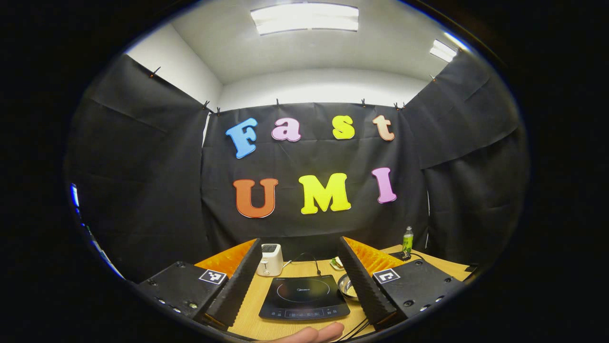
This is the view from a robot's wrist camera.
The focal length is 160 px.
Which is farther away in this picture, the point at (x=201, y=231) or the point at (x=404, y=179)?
The point at (x=404, y=179)
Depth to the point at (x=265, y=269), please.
0.595 m
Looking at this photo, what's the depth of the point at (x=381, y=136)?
1.143 m
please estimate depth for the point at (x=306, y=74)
1.969 m
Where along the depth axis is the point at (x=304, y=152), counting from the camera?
1.142 m
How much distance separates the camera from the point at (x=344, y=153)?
1.136 m
